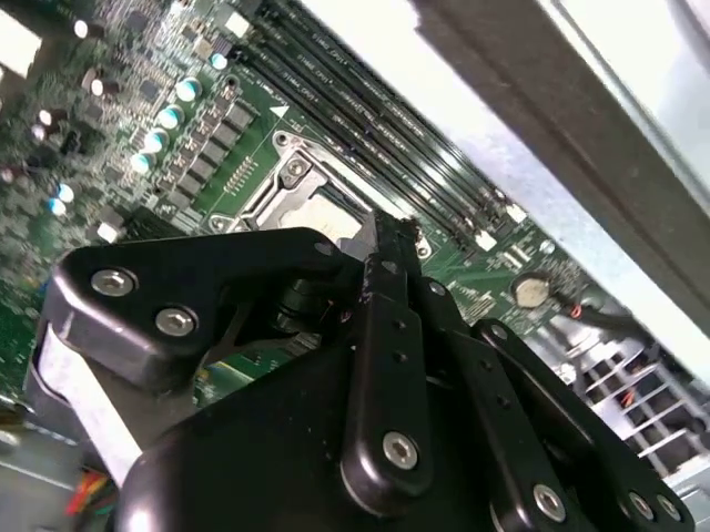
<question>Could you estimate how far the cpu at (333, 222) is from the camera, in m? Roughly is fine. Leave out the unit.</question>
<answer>0.22</answer>
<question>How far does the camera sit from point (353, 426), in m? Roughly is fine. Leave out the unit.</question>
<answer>0.07</answer>
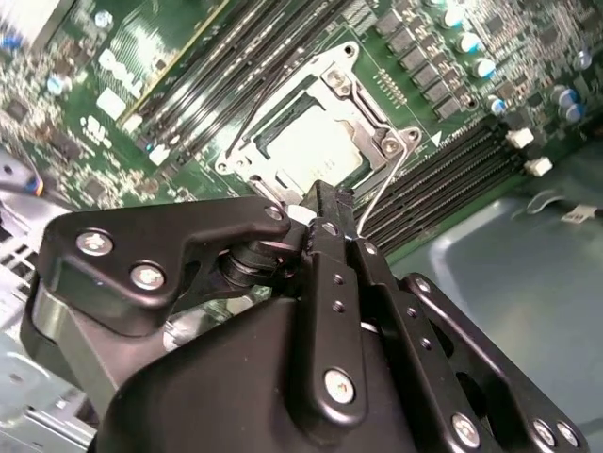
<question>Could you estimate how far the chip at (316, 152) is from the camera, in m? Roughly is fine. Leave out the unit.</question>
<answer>0.20</answer>
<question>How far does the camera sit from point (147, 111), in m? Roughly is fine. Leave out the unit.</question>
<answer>0.20</answer>
